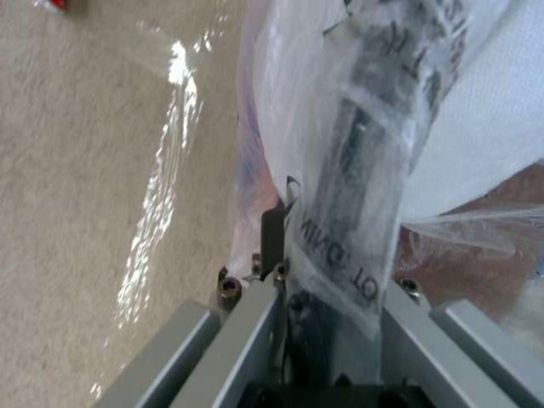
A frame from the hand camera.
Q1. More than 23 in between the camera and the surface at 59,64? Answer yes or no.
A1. no

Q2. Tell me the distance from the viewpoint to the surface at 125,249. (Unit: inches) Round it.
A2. 16 in

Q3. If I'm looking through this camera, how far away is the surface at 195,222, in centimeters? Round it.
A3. 42 cm

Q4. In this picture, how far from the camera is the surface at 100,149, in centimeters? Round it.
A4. 39 cm

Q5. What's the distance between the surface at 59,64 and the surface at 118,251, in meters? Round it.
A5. 0.21 m

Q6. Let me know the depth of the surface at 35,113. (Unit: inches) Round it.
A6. 15 in

